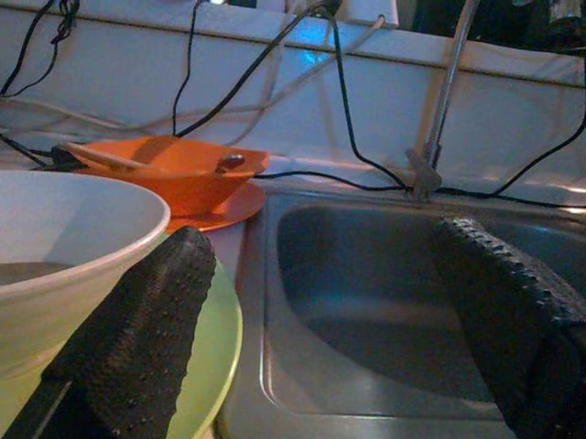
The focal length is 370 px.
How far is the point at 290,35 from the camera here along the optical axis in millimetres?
503

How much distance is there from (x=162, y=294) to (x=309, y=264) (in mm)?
446

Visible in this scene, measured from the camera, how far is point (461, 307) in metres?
0.087

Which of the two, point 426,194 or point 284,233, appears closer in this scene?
point 284,233

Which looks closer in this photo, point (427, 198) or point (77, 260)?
point (77, 260)

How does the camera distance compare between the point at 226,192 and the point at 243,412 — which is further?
the point at 226,192

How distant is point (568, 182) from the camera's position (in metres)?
0.633

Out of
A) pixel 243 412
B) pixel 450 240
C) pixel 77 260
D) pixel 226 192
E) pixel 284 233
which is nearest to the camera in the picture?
pixel 450 240

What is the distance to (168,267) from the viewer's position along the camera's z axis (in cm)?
7.7

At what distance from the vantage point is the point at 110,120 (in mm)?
533

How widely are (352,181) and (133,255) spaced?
1.546ft

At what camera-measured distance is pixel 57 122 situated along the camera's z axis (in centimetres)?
52.8

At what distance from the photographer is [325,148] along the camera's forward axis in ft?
1.921

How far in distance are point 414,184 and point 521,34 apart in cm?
30.7

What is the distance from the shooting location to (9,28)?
481 millimetres

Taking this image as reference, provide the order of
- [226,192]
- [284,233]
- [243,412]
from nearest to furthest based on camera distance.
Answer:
[243,412] → [226,192] → [284,233]

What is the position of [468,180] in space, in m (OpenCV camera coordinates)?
(0.289, -0.071, 0.617)

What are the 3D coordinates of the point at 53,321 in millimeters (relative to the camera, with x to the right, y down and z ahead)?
(-91, 37, 136)

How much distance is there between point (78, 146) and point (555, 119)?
67.9 centimetres

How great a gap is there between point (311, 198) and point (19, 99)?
0.434m

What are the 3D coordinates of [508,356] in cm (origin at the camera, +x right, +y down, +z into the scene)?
(4.1, 2.6, 7.0)

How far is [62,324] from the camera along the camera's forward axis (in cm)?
14.1

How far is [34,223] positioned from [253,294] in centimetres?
14.8
